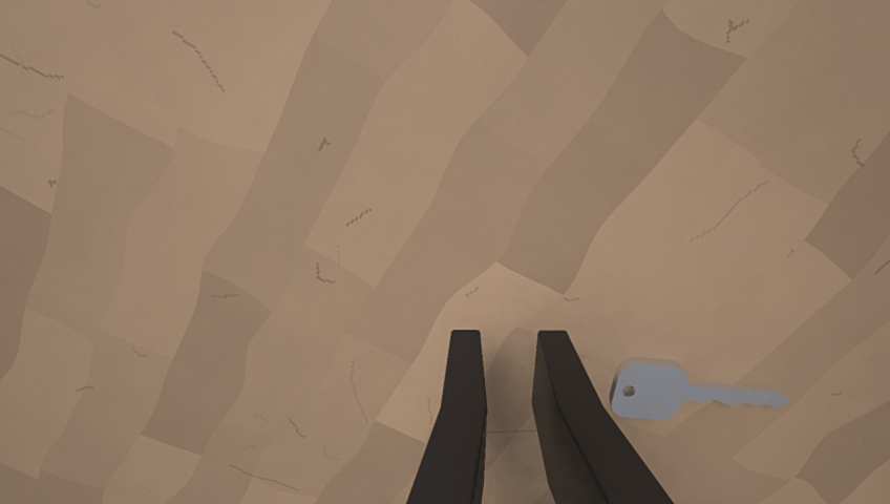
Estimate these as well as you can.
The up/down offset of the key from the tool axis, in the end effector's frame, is 27 millimeters down.
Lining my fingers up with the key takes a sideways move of 51 millimeters right.
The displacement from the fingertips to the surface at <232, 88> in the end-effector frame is 63 millimeters left, 55 millimeters up and 31 millimeters forward.
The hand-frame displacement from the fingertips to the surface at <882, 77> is 82 millimeters right, 58 millimeters up and 27 millimeters forward.
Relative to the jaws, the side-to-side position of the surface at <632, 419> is 43 millimeters right.
